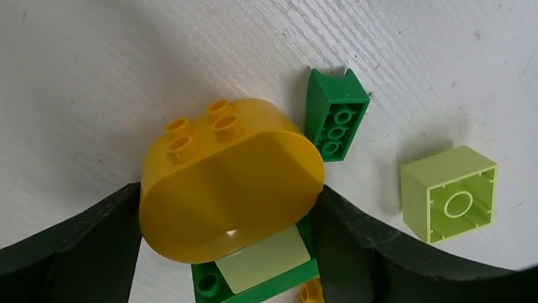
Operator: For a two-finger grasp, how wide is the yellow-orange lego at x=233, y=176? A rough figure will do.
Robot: ~6 centimeters
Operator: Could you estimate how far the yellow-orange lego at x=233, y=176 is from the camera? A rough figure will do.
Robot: ~12 centimeters
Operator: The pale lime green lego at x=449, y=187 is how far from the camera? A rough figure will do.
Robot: ~16 centimeters
